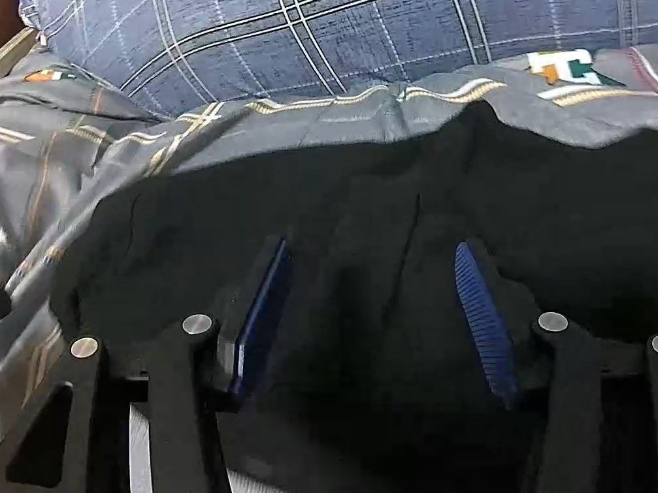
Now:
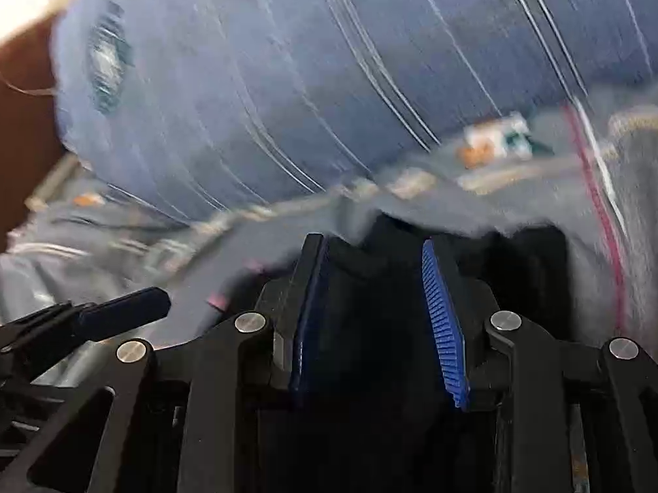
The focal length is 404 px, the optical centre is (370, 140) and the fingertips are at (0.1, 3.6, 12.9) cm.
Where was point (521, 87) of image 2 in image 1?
[586, 25]
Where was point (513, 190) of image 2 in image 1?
[598, 103]
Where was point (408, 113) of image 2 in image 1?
[474, 22]
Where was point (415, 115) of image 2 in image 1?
[480, 26]
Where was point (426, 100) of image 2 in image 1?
[494, 13]
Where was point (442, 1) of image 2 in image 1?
out of view
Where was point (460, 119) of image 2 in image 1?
[521, 41]
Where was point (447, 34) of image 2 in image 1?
out of view
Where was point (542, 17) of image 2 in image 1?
out of view
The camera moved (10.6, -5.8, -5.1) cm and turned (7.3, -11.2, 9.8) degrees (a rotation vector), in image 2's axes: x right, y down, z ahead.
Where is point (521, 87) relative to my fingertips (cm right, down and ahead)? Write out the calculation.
In image 1: (586, 25)
Lens distortion: too large to triangulate
Depth by eye ~ 33.7 cm
Right of the camera ~ 13.3 cm
Down from the camera ~ -4.7 cm
Offset = (right, down, depth) - fingertips = (13.3, -4.7, 33.7) - (0.1, 3.6, 12.9) = (13.2, -8.3, 20.8) cm
Between the fingers? no
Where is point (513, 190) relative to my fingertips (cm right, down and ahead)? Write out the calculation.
In image 1: (598, 103)
Lens distortion: too large to triangulate
Depth by eye ~ 25.3 cm
Right of the camera ~ 9.5 cm
Down from the camera ~ 3.3 cm
Offset = (right, down, depth) - fingertips = (9.5, 3.3, 25.3) - (0.1, 3.6, 12.9) = (9.4, -0.3, 12.4) cm
Between the fingers? no
